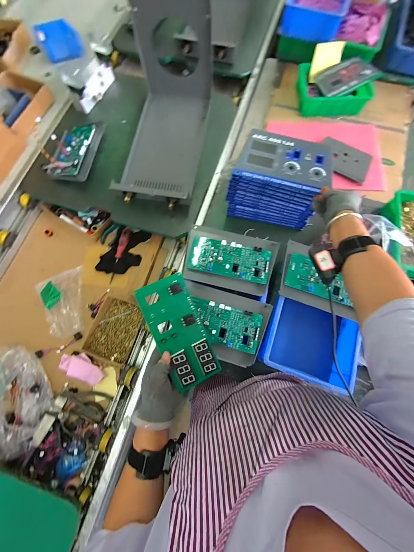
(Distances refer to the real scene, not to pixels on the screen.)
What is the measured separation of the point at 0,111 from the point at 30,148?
10.4 centimetres

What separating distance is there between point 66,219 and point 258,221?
0.62 metres

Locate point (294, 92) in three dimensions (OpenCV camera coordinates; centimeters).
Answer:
(33.7, -71.0, 85.1)

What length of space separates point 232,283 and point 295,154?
344 mm

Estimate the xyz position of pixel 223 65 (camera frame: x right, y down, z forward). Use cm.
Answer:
(6.2, -80.5, 84.1)

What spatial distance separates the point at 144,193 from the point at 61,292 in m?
0.39

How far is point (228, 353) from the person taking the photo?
48.4 centimetres

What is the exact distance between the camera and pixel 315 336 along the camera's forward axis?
554 millimetres

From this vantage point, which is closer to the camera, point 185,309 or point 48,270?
point 185,309

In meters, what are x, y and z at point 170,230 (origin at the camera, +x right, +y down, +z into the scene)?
(-0.114, -0.142, 0.690)

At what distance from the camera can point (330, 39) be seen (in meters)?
0.75

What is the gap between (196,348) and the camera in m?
0.39

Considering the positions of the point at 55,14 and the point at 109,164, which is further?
the point at 55,14

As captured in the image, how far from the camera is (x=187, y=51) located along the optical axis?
82.5 centimetres

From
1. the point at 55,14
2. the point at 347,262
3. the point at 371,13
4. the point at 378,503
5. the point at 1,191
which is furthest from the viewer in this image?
the point at 55,14

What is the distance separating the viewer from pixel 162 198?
0.65 metres

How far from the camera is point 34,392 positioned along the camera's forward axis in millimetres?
579

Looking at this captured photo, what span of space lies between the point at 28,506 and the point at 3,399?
263mm

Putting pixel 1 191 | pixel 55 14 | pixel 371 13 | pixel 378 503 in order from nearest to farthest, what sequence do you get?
pixel 378 503, pixel 1 191, pixel 371 13, pixel 55 14

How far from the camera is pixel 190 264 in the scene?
542 mm

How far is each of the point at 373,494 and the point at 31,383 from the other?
0.74m

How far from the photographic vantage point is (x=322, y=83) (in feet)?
2.62

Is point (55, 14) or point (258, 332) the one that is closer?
point (258, 332)
